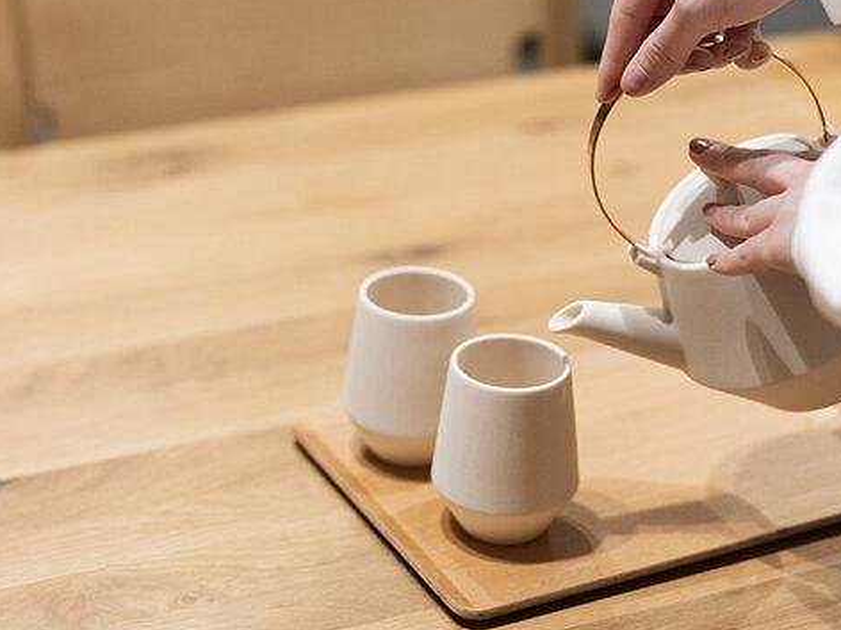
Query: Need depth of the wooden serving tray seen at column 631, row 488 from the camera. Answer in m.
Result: 1.34 m.
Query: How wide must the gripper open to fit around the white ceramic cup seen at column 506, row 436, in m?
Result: 0.06 m.
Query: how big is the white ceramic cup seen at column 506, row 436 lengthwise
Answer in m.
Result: 0.09 m.
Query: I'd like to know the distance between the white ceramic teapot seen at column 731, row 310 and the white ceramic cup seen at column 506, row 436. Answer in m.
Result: 0.12 m.
